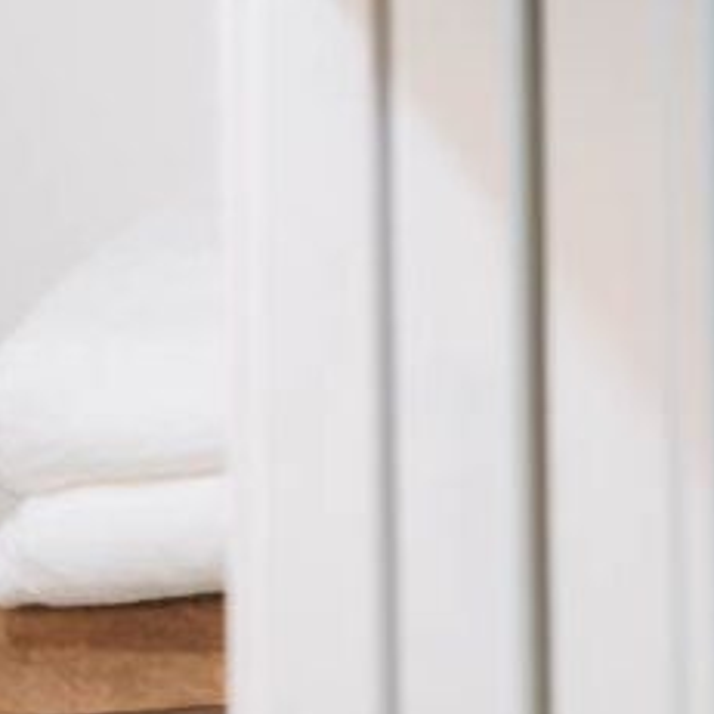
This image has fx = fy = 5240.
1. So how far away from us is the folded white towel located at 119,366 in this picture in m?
It's about 2.30 meters away.
